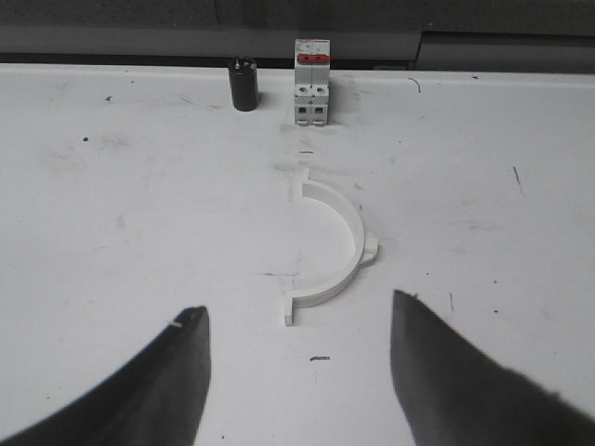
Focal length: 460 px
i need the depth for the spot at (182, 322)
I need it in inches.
It's 4.0 in away.
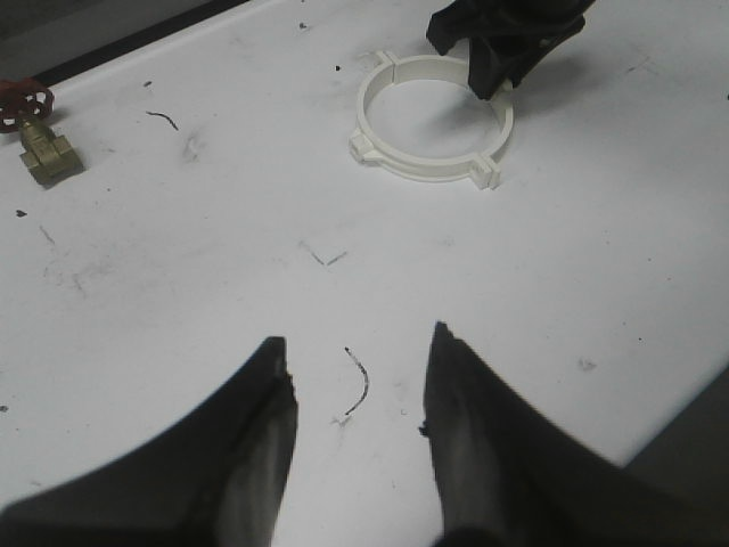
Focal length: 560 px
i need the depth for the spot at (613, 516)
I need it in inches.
It's 2.5 in away.
